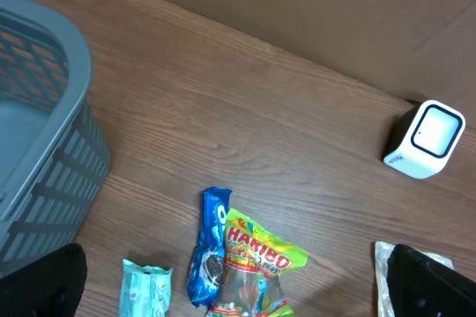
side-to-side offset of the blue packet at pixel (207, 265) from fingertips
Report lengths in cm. Left by 4.0 cm.
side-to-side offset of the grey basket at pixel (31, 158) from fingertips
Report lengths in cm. Left by 15.7 cm.
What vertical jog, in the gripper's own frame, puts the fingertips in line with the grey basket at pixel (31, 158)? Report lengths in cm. Down by 2.4 cm.
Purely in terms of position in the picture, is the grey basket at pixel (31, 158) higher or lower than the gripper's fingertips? Higher.
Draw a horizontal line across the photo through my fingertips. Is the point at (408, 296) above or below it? Below.
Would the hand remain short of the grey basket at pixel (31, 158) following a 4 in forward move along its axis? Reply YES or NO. YES.
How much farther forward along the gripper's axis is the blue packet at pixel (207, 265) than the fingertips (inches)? ~10.0 in.
